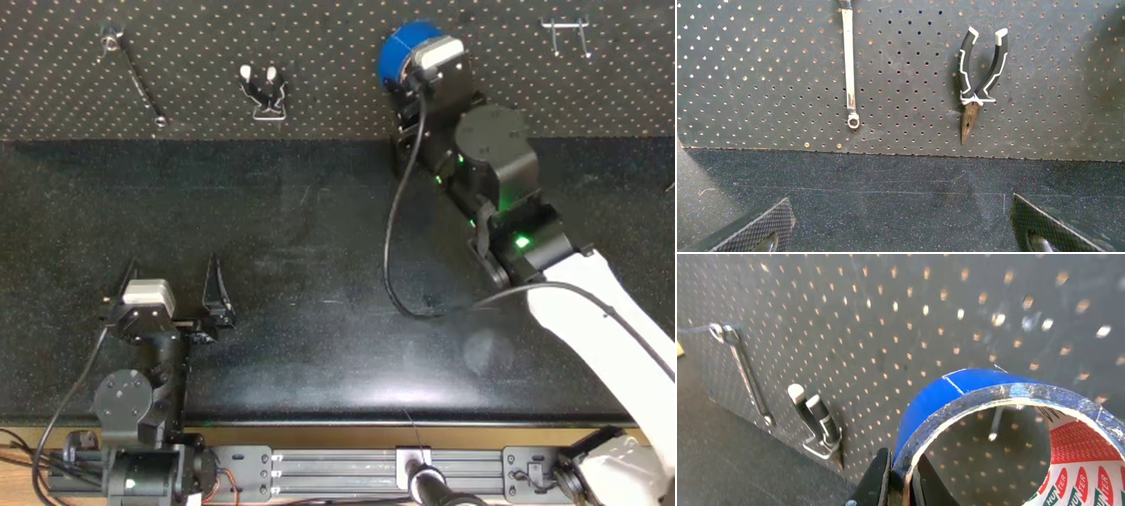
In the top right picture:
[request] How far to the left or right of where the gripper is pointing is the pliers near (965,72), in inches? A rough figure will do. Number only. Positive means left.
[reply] -3
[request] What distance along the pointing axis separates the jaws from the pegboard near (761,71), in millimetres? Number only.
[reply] 239
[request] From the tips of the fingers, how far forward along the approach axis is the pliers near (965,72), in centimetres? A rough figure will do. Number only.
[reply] 23
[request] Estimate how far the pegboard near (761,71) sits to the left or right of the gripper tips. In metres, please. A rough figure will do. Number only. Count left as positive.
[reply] +0.21
